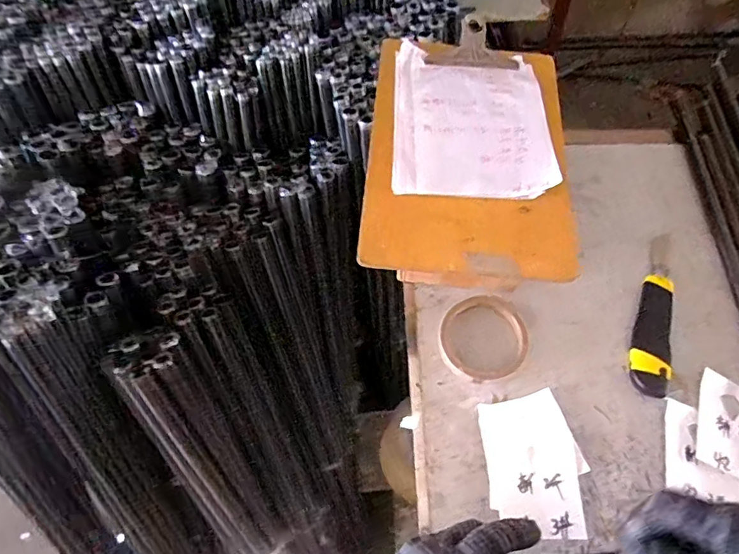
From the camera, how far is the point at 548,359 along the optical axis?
50.4 cm

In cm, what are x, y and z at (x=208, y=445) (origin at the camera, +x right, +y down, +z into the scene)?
(-21.4, 22.7, 67.0)

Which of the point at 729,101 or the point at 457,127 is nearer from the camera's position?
the point at 457,127

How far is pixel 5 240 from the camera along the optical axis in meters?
0.619

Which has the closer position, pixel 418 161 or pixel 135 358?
pixel 418 161

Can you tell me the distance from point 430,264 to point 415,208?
5.8 centimetres

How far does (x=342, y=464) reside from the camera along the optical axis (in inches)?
36.65

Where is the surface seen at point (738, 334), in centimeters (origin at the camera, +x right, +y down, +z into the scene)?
(40.1, 6.3, 50.6)

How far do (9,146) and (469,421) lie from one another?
0.677m

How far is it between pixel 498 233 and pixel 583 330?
166 mm

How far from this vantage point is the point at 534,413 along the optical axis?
46.5 centimetres

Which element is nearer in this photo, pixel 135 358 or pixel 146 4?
pixel 135 358

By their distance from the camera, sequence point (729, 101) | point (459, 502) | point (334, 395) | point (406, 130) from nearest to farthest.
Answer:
point (459, 502) < point (406, 130) < point (729, 101) < point (334, 395)

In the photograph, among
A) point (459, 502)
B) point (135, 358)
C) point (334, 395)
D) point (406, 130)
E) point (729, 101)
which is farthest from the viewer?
point (334, 395)

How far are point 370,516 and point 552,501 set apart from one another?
59.5 centimetres

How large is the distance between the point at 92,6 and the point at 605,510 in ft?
2.892

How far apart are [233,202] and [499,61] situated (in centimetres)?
38.7

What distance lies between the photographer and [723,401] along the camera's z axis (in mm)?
475

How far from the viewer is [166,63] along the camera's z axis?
0.686 metres

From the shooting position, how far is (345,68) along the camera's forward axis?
680mm

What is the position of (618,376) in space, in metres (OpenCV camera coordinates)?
(0.257, 0.103, 0.488)

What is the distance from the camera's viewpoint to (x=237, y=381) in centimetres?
68.8

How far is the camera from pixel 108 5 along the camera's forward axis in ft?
2.359
